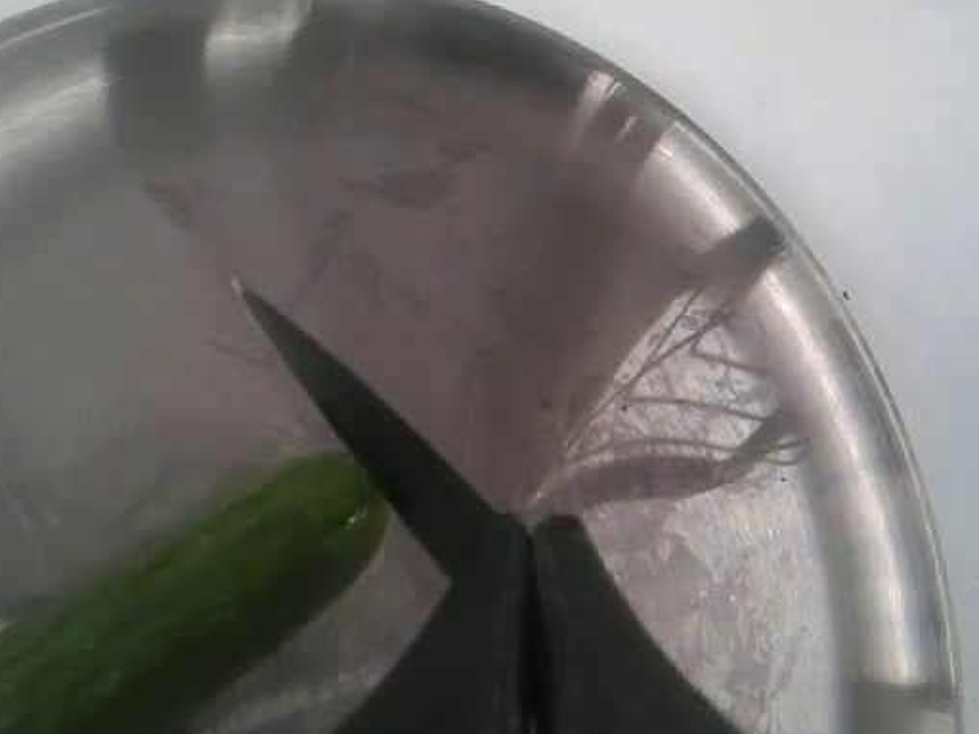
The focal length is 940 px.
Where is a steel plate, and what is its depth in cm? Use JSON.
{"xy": [553, 272], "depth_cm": 21.3}
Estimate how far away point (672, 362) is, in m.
0.225
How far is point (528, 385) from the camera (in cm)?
20.2
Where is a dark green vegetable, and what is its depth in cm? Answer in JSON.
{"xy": [31, 721], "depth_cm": 12.1}
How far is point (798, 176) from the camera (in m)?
0.275
